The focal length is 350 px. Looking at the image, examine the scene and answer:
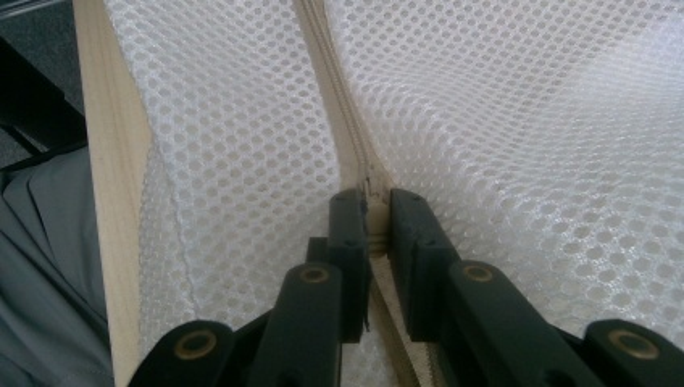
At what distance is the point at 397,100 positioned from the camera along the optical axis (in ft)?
0.330

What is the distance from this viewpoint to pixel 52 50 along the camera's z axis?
975 mm

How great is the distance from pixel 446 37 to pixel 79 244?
0.728 feet

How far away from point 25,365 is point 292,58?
8.43 inches

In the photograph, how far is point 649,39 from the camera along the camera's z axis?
13.0 centimetres

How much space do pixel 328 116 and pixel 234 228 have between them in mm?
40

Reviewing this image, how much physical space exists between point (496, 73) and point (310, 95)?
0.201 feet

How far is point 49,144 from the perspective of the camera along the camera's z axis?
0.362 metres

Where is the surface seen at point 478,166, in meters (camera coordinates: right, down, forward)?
(0.036, -0.007, 0.092)

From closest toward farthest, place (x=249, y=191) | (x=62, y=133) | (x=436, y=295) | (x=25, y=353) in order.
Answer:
1. (x=436, y=295)
2. (x=249, y=191)
3. (x=25, y=353)
4. (x=62, y=133)

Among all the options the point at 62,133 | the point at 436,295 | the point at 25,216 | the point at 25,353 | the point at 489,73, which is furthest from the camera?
the point at 62,133

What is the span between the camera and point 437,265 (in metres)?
0.071

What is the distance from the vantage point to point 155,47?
9.5cm

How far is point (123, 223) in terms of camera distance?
0.446 feet

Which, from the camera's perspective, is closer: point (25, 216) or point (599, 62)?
point (599, 62)

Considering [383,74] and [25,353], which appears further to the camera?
[25,353]

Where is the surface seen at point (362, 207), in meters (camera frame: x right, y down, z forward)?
(0.005, 0.004, 0.088)

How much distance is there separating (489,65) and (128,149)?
14.1 cm

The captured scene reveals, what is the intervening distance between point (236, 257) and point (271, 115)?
40mm

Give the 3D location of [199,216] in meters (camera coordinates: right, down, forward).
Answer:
(-0.036, 0.006, 0.089)

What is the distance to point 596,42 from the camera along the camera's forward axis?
119 mm

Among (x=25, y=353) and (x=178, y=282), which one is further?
(x=25, y=353)

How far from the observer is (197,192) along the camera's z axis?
0.296ft
